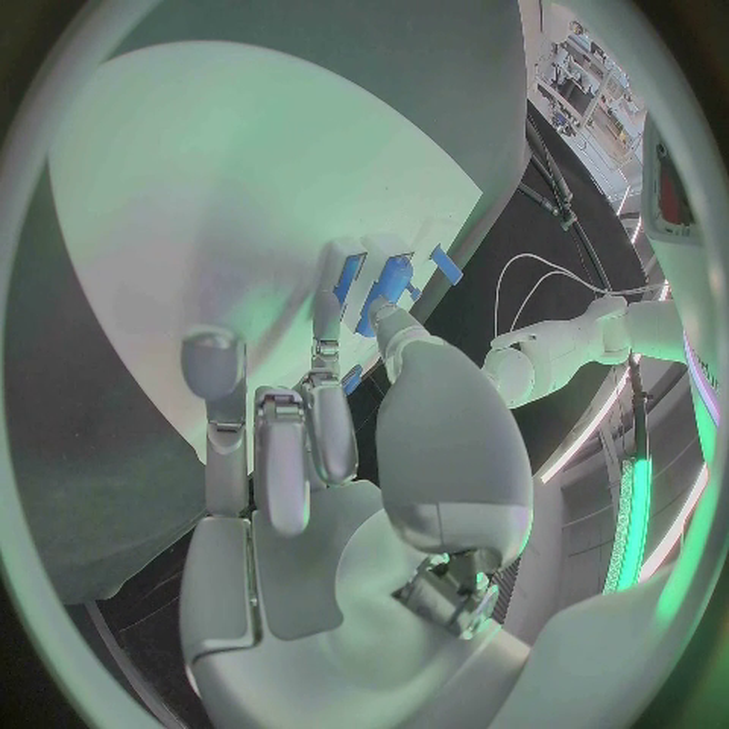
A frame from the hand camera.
**Can you tell how far the spot at (442,222) is from the camera?
A. 9.2 centimeters B. 44.4 centimeters C. 4.2 centimeters D. 20.2 centimeters**
D.

**Measure the spot at (173,351) to the spot at (207,330), straight line.**
1.7 centimeters

**Find the distance between the spot at (173,351) and the camera.
A. 6.9 centimeters B. 31.3 centimeters C. 14.7 centimeters D. 66.7 centimeters**
A.

**Please report the distance between the lens and the spot at (207,330).
A. 13.6 centimeters B. 4.6 centimeters C. 7.9 centimeters D. 2.7 centimeters**
C.

